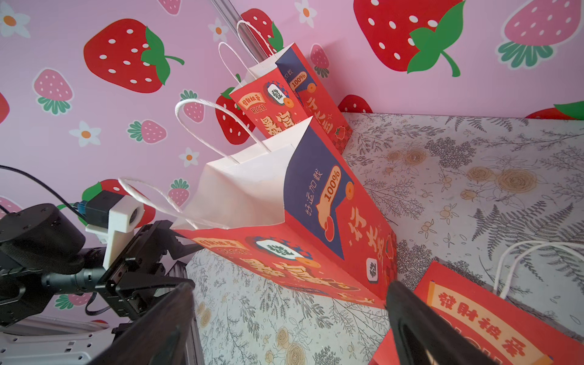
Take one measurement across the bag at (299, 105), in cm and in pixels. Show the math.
Physical span ~ 21.5 cm
Opposite edges: (261, 131), (325, 89)
Span in the image = sqrt((325 - 261)**2 + (131 - 89)**2) = 77 px
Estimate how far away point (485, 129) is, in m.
0.364
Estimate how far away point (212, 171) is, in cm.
32.3
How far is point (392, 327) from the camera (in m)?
0.092
